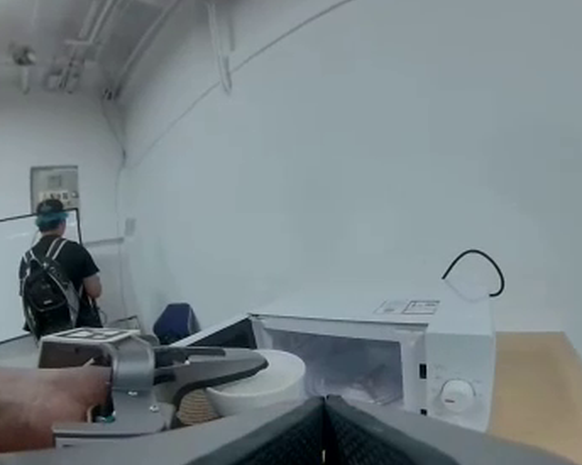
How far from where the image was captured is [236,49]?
126.4 cm

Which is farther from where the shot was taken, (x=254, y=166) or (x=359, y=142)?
(x=254, y=166)

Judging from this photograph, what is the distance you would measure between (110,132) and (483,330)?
9.912ft

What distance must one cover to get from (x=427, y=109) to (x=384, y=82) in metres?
0.185

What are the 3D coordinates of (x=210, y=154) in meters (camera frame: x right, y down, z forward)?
(-0.443, -0.429, 1.394)

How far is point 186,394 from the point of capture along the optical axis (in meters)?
0.167

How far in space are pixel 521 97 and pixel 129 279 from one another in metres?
2.906

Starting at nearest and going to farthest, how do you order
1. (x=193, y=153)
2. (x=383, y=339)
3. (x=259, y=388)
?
(x=259, y=388), (x=383, y=339), (x=193, y=153)

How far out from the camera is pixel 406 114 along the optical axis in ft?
2.486

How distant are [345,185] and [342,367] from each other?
62.8cm

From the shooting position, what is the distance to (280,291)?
3.719 feet

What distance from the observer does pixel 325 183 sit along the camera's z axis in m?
0.959

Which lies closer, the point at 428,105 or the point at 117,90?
the point at 428,105

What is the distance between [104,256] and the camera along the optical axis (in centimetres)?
211.6

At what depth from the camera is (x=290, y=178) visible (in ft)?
3.484

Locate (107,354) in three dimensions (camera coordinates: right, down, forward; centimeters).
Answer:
(-13.6, 8.2, 15.5)

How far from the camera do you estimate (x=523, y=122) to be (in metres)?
0.538

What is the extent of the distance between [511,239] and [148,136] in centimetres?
235.8

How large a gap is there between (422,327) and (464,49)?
875 millimetres

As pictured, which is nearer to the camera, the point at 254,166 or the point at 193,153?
the point at 254,166

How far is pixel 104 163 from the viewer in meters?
2.187

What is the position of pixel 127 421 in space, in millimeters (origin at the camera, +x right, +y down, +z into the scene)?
(-98, 103, 112)

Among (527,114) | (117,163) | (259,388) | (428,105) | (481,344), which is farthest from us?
(117,163)
